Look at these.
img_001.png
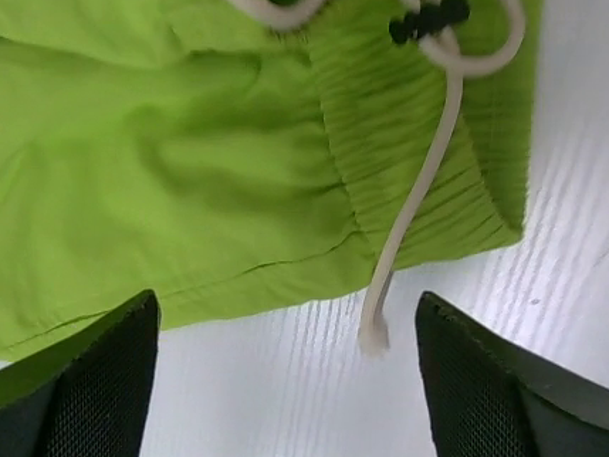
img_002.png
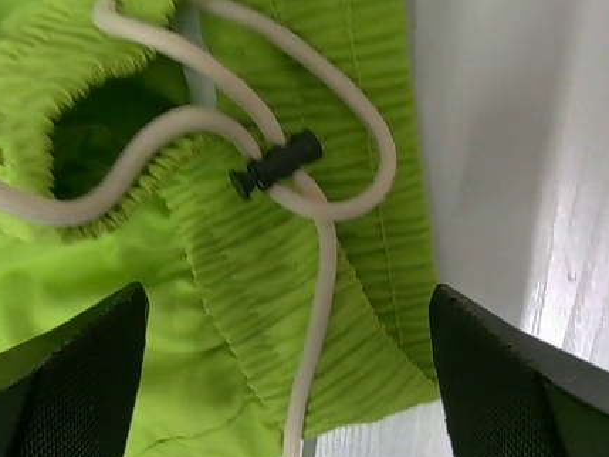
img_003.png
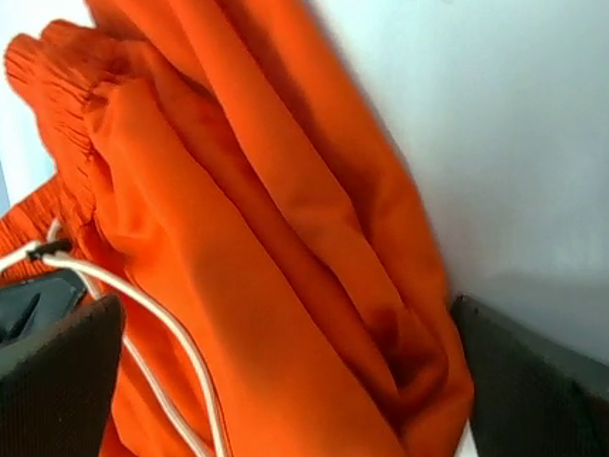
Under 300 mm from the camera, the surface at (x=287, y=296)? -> Yes
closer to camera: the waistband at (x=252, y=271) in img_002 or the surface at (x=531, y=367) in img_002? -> The nearer one is the surface at (x=531, y=367) in img_002.
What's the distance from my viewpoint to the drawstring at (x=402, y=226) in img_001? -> Roughly 215 mm.
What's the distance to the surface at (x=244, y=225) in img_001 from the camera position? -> Maybe 240 mm.
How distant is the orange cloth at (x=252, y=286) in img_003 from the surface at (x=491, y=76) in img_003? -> roughly 84 mm
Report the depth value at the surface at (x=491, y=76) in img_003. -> It's about 137 mm away.
